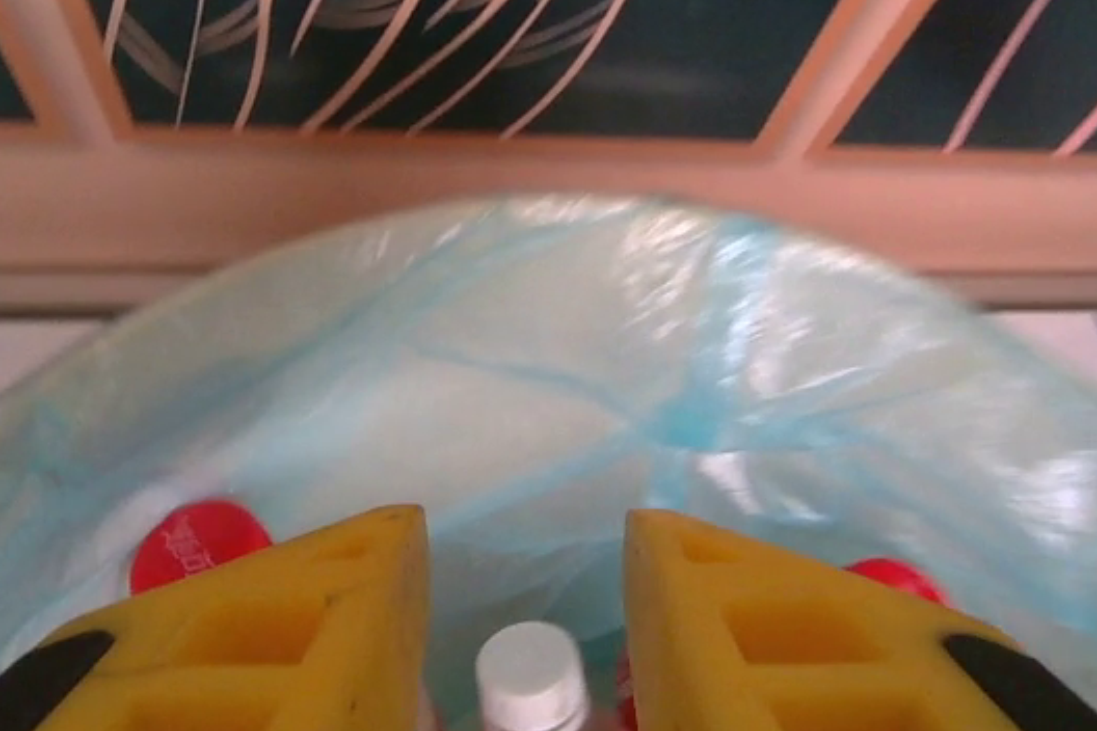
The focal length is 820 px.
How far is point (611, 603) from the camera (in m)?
0.242
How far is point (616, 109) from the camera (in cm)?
39.9
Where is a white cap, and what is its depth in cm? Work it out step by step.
Position in the image: (532, 675)
Edges: (476, 681), (584, 681)
Size in pixels = 584 - 476 = 108 px
True size ~ 3.0 cm
Distance from the camera = focal length * true size / size in pixels = 820 * 3.0 / 108 = 22.8 cm
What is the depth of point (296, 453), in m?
0.193
